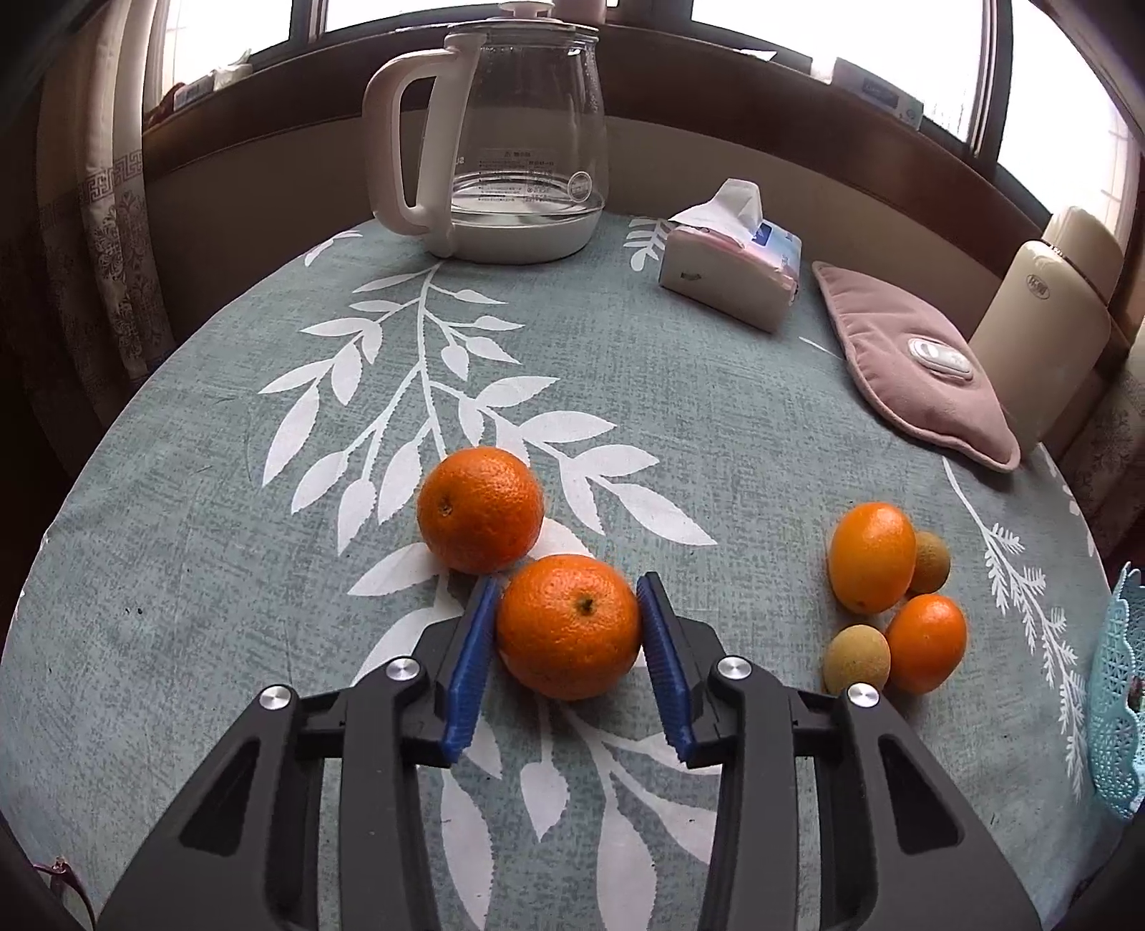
[request] To line the kettle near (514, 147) up horizontally with the tissue pack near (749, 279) in the image, which way should it slide, left or right?
[reply] right
[request] A robot computes the horizontal offset from the orange near (566, 615) to the tissue pack in image pixels, with x increasing rightward. Is that offset positive or negative?
[reply] positive
[request] If this picture were rotated 90 degrees clockwise, which of the kettle or the orange near (566, 615) would be further left?
[reply] the orange
